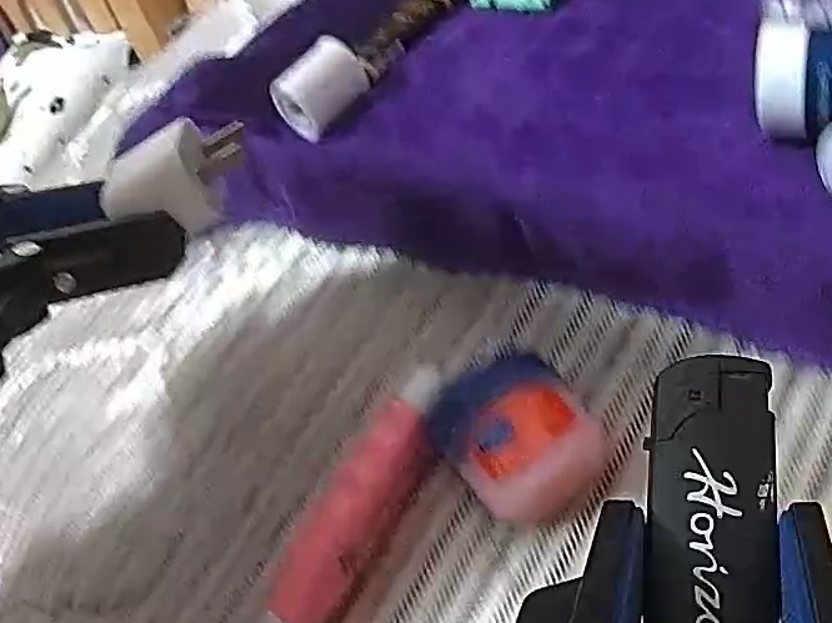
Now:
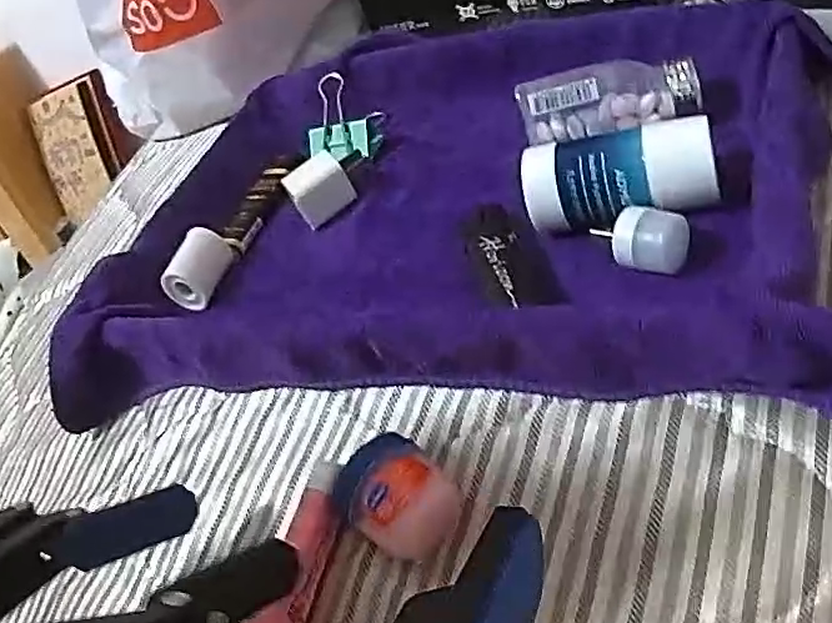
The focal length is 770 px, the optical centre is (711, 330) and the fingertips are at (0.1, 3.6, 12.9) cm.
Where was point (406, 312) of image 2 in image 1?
[574, 192]
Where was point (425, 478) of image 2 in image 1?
[567, 424]
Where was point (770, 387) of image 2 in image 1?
out of view
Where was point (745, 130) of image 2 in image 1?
out of view
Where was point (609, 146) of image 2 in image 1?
out of view
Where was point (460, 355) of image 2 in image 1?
[636, 262]
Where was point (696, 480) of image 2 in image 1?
out of view
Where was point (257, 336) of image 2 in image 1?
[372, 182]
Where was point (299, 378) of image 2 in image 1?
[412, 246]
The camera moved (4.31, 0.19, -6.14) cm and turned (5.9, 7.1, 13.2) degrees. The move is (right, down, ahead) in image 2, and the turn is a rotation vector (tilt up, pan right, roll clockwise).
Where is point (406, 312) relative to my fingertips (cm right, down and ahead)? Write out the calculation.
Same point in image 1: (574, 192)
Lens distortion: too large to triangulate
Depth by eye ~ 24.4 cm
Right of the camera ~ -10.2 cm
Down from the camera ~ -0.6 cm
Offset = (right, down, depth) - fingertips = (-10.2, -0.6, 24.4) - (0.1, 3.6, 12.9) = (-10.3, -4.2, 11.5) cm
If I closed now, would that point be between the fingertips? no
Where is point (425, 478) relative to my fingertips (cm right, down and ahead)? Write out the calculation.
Same point in image 1: (567, 424)
Lens distortion: too large to triangulate
Depth by eye ~ 22.5 cm
Right of the camera ~ -8.9 cm
Down from the camera ~ 4.6 cm
Offset = (right, down, depth) - fingertips = (-8.9, 4.6, 22.5) - (0.1, 3.6, 12.9) = (-9.0, 1.0, 9.6) cm
If I closed now, would that point be between the fingertips? no
